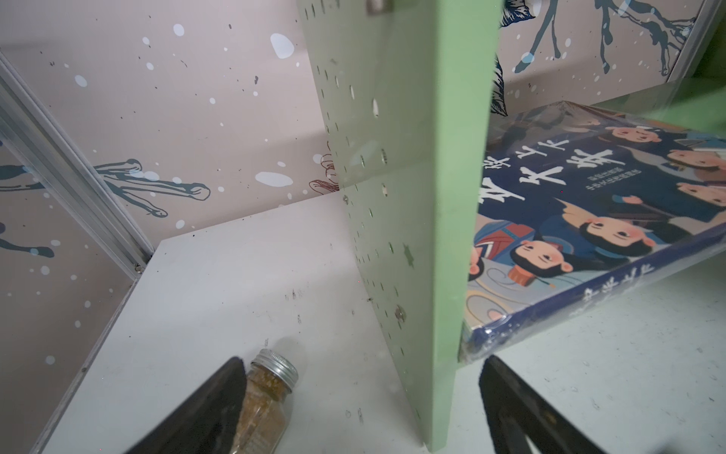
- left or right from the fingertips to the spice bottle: left
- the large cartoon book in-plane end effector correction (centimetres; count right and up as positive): [+14.5, +3.6]
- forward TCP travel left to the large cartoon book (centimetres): 8.0
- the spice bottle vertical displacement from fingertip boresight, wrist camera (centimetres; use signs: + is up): -11.2
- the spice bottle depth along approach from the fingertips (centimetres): 7.5
